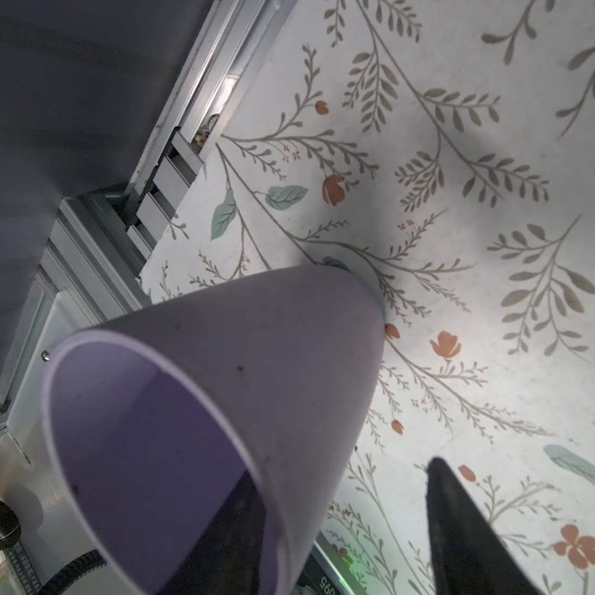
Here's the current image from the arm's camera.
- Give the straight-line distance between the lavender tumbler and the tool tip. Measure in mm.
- 71 millimetres
